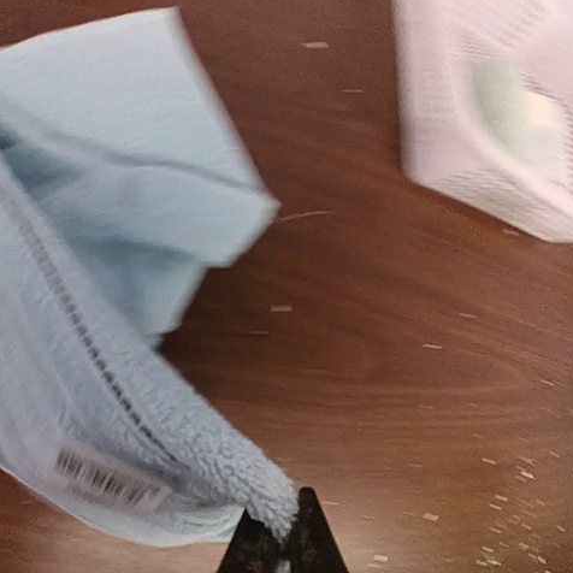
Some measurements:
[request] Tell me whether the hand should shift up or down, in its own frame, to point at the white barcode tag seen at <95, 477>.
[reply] Down.
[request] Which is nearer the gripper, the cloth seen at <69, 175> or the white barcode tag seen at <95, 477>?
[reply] The white barcode tag.
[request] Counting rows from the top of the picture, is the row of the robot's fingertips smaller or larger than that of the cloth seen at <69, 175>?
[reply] Larger.
